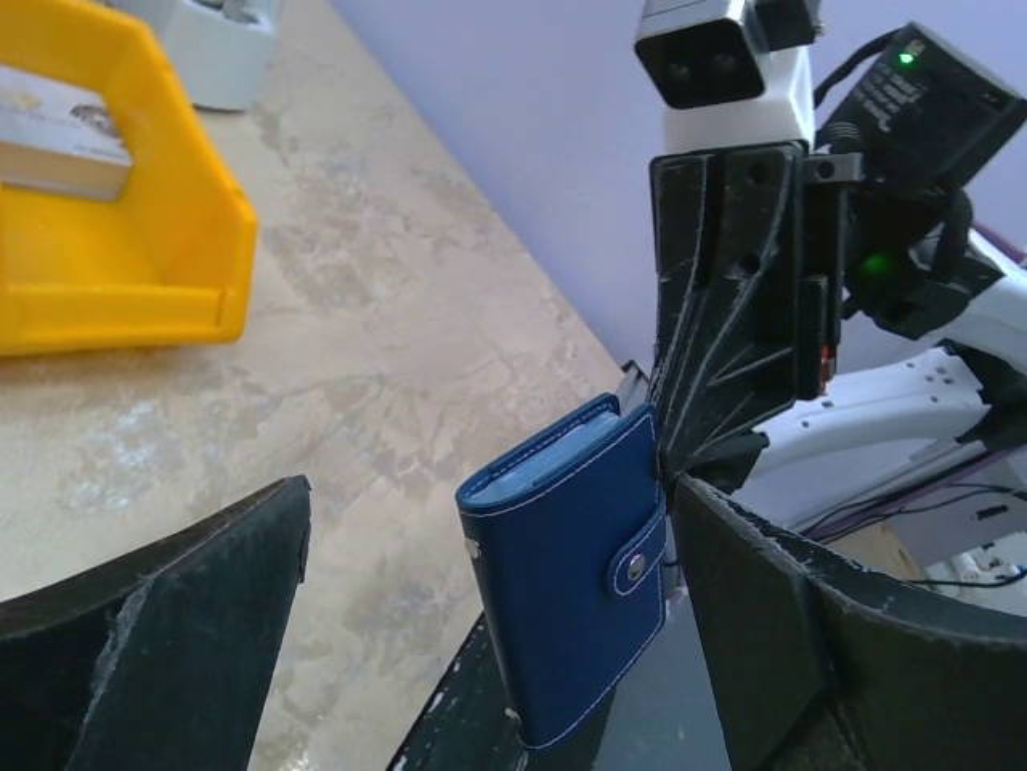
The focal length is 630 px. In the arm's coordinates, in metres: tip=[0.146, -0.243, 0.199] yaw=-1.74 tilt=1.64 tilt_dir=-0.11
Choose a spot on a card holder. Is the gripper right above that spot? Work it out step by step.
Card holder: at (562, 518)
Spot straight below the gripper: (164, 718)
Gap right in the image ~ 0.038 m
Gap up in the image ~ 0.018 m
Image right, in the arm's axes = (cos(yaw), sin(yaw)) = (cos(-1.74), sin(-1.74)) = (-0.168, -0.986)
Image up, in the arm's axes = (-sin(yaw), cos(yaw)) = (0.986, -0.168)
Move = gap right * image right + gap up * image up = 0.038 * (-0.168, -0.986) + 0.018 * (0.986, -0.168) = (0.011, -0.040) m
Goal = tip + move = (0.146, -0.243) + (0.011, -0.040) = (0.157, -0.283) m
Length of the move = sqrt(0.011**2 + (-0.040)**2) = 0.041 m
Lined up (within 0.02 m)? 0.041 >= 0.02, so no
